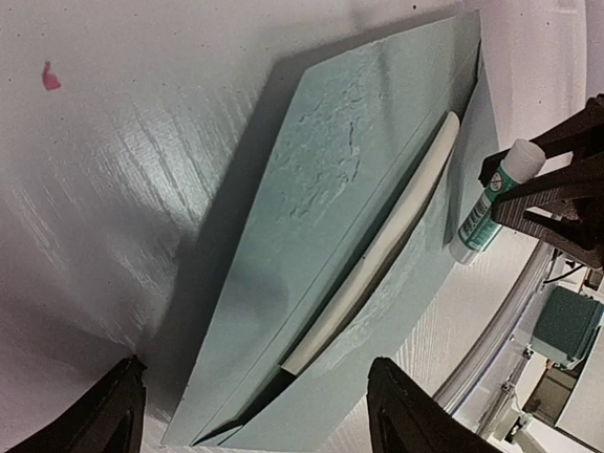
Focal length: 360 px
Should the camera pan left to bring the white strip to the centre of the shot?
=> no
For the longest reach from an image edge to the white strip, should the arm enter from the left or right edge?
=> left
